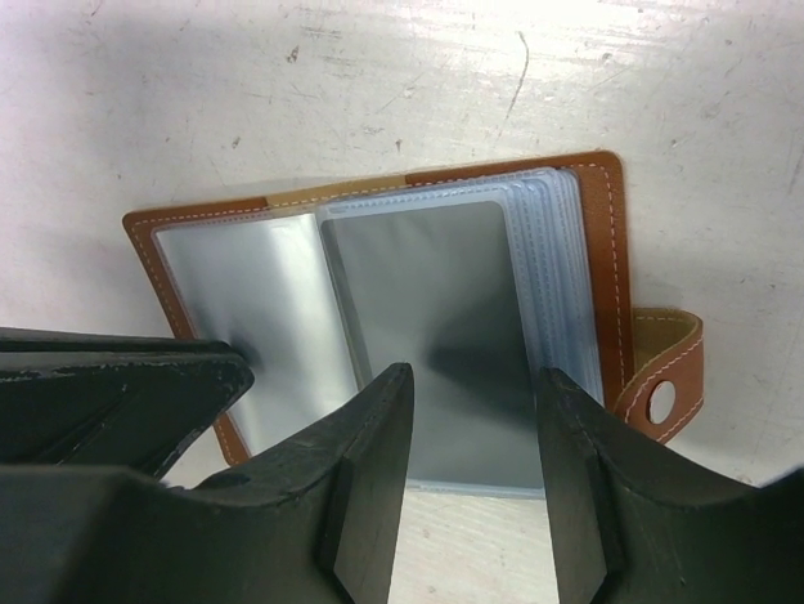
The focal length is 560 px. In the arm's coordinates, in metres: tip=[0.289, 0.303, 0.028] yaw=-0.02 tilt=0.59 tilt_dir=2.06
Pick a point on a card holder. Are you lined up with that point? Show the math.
Card holder: pixel (650, 340)
Spot straight below the gripper: (487, 356)
Error right in the picture ≈ 0.044 m
Error up in the picture ≈ 0.010 m
Picture right, in the arm's axes = (cos(yaw), sin(yaw)) = (cos(-0.02), sin(-0.02)) = (1.000, -0.020)
Picture up, in the arm's axes = (-sin(yaw), cos(yaw)) = (0.020, 1.000)
Move = error right × picture right + error up × picture up = 0.044 × (1.000, -0.020) + 0.010 × (0.020, 1.000) = (0.044, 0.009) m
Target = tip + move = (0.289, 0.303) + (0.044, 0.009) = (0.333, 0.312) m
Distance to move = √(0.044² + 0.009²) = 0.045 m
Lined up (within 0.02 m)? 0.045 ≥ 0.02, so no
